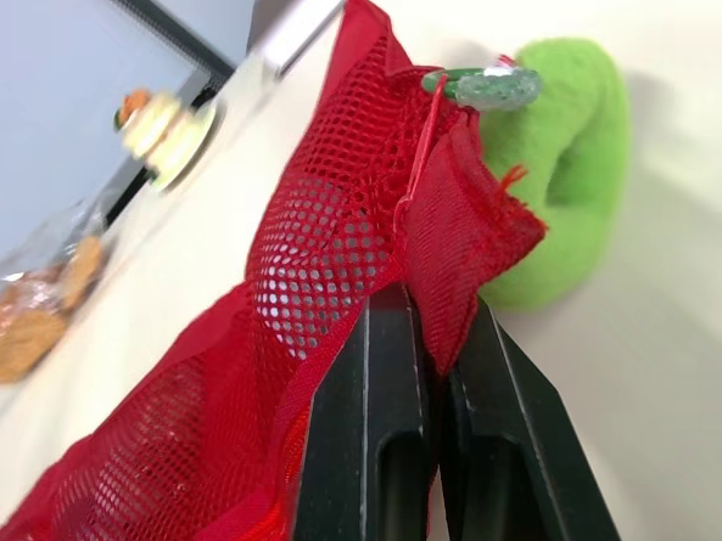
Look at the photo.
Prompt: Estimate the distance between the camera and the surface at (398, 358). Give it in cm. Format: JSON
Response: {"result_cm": 6.4}

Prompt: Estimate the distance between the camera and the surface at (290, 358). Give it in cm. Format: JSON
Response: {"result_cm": 14.3}

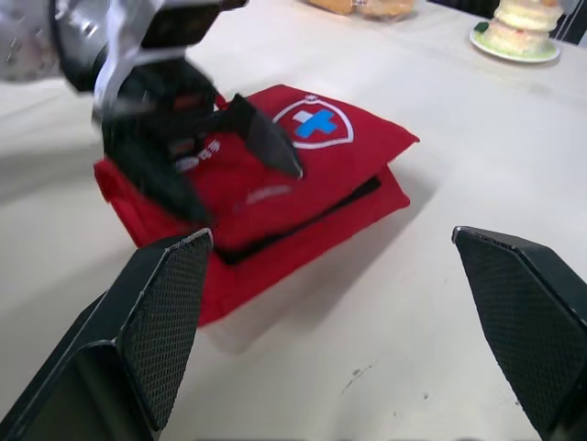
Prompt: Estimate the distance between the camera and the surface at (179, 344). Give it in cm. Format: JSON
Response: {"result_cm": 7.7}

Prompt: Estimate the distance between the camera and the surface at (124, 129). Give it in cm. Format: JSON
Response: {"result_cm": 19.8}

